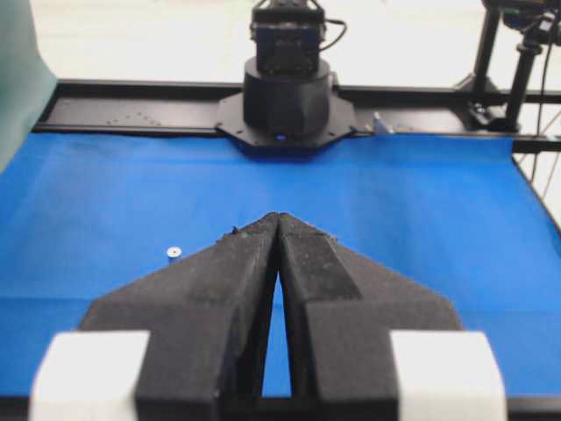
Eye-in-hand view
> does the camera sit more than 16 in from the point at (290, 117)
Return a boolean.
True
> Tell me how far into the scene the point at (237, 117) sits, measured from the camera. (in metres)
Roughly 0.684 m
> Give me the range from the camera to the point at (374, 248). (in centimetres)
Roughly 52.0 cm
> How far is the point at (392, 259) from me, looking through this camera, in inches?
Roughly 20.0 in
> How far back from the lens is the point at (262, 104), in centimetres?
Roughly 63.4 cm
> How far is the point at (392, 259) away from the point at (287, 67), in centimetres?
Roughly 24.8 cm
